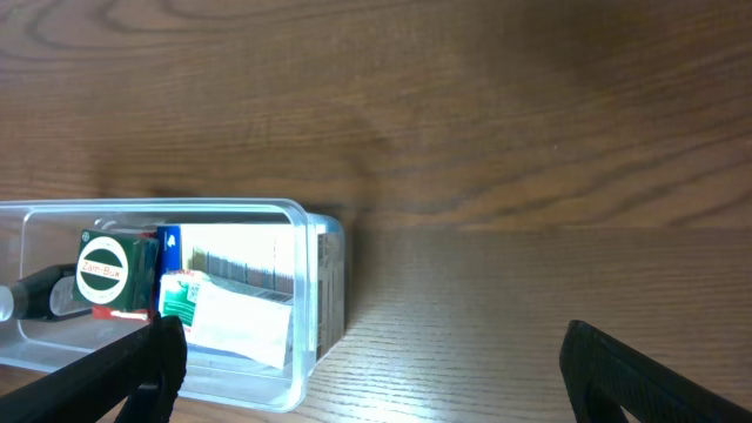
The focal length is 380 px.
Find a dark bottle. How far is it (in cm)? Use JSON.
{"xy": [38, 299], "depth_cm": 33.0}
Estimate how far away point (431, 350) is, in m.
0.30
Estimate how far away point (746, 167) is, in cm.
24.6
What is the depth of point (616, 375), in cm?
7.4
